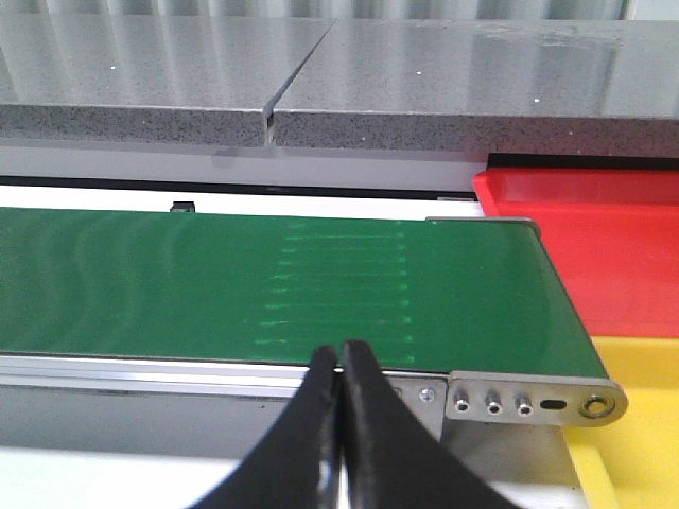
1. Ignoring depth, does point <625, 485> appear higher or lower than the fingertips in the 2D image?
Point <625, 485> is lower in the 2D image.
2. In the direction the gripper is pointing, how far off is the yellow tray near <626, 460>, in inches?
5.0 in ahead.
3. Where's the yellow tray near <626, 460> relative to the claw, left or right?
It's right for the yellow tray near <626, 460>.
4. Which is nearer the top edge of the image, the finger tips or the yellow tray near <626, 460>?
The finger tips are nearer the top of the image than the yellow tray near <626, 460>.
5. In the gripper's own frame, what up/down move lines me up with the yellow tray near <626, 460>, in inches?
Move 5.4 in down.
